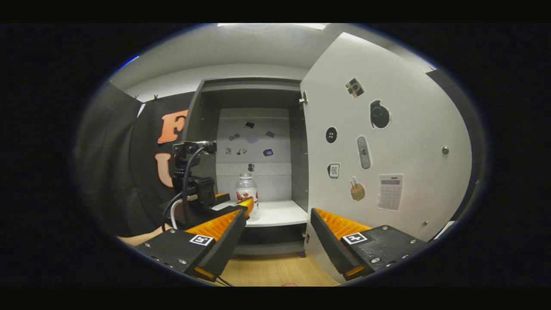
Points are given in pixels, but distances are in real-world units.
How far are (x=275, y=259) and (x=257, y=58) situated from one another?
94.35 inches

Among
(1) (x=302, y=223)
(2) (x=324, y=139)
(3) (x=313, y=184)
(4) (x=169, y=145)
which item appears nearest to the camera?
(2) (x=324, y=139)

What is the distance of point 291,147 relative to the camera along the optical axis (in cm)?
69.5

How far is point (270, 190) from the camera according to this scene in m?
0.699

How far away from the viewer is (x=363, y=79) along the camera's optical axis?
5.60 inches

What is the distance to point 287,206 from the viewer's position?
1.933ft

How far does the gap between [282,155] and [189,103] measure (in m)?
0.840

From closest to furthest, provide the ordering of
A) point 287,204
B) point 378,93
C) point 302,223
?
point 378,93 < point 302,223 < point 287,204

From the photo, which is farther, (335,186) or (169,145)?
(169,145)

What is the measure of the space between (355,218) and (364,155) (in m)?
0.115

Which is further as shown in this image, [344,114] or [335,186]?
[335,186]

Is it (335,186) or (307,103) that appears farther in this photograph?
(307,103)

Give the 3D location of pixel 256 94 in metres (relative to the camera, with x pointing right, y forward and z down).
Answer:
(-0.082, 0.503, -0.298)

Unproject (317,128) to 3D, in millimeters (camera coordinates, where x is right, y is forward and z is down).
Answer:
(103, 328, -86)

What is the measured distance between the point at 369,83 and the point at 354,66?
56mm

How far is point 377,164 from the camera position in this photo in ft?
0.469

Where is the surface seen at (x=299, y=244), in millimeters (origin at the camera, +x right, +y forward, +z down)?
(104, 496, 436)

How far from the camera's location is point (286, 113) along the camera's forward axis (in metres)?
0.727

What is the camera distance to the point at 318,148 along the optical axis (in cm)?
32.7

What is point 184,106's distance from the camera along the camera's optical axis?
809 mm

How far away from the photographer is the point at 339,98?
0.715 feet

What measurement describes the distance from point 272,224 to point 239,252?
0.265 meters
